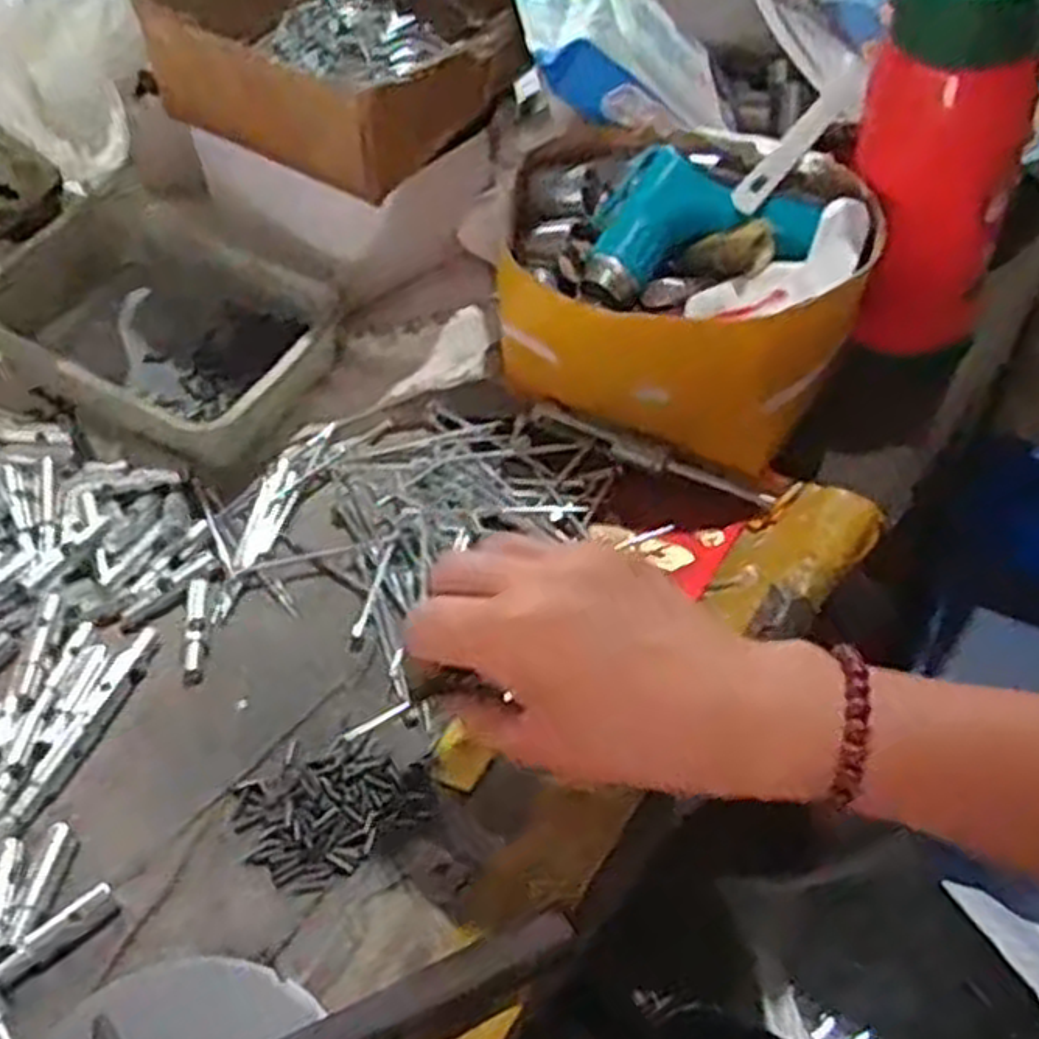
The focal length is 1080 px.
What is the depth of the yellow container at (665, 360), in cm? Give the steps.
Edges: (510, 203), (852, 329)
Actual span ≈ 19.0 cm
Span in the image = sqrt((852 - 510)^2 + (329 - 203)^2) = 364 px
Distance from the camera = focal length * actual span / span in the image = 1080 * 19.0 / 364 = 56.4 cm
